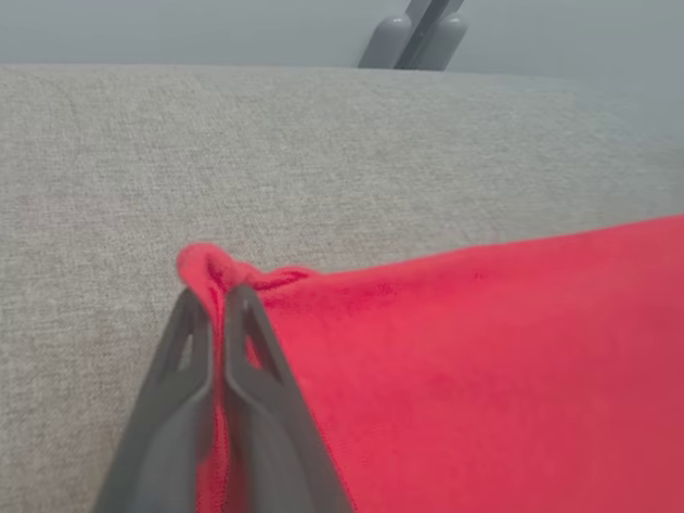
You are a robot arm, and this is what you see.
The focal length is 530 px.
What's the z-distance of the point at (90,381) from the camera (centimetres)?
Estimated at 12 cm.

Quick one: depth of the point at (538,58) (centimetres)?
Approximately 74 cm.

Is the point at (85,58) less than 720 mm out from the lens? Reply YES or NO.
YES

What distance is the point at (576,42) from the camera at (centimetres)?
It's about 74 cm away.

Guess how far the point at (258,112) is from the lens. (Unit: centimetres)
About 22 cm from the camera.

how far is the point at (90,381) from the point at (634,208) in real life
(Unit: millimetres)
Estimated: 238 mm.

